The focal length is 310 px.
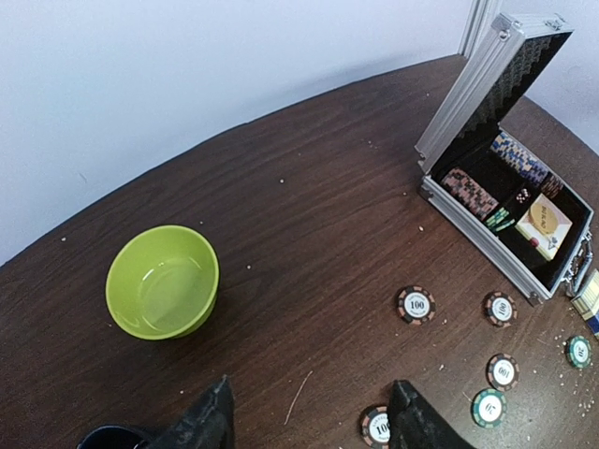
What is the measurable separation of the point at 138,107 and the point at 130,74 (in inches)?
1.86

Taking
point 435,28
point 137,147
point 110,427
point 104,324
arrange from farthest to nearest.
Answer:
point 435,28 → point 137,147 → point 104,324 → point 110,427

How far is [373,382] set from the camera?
0.263 meters

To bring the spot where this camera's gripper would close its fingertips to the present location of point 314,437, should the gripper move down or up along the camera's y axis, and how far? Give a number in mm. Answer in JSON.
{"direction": "down", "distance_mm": 123}

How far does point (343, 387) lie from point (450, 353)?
0.112 meters

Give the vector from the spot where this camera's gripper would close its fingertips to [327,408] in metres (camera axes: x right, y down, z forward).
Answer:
(0.016, 0.101, 0.157)

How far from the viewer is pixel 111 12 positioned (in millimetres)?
235

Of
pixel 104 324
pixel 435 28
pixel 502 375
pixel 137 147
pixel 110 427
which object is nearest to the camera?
pixel 110 427

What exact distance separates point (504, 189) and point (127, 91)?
509 millimetres

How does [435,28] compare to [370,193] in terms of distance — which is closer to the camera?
[370,193]

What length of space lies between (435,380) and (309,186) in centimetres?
26.3

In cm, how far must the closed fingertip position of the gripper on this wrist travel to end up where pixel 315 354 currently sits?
19.3

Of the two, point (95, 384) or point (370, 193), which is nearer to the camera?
point (95, 384)

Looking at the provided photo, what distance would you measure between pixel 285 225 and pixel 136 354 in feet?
0.704

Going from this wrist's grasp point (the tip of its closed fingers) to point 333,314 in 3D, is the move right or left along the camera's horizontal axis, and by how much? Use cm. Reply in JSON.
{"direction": "right", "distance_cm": 2.4}

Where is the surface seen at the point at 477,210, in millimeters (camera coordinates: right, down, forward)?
(197, -27, 328)

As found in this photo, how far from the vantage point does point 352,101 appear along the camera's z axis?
1.611 ft

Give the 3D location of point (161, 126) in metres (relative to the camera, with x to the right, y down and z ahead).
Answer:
(-0.200, -0.147, 0.383)

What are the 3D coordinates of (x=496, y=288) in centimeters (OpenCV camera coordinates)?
(21.5, 6.1, 31.1)

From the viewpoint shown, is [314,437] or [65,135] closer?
[314,437]

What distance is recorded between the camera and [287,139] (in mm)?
433

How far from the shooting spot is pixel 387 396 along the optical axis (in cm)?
25.5

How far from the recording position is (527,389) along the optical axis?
9.72 inches

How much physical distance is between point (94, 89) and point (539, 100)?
2.748 ft

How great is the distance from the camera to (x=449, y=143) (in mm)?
299

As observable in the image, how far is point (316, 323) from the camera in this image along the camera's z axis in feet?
0.965

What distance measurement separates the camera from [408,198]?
0.378m
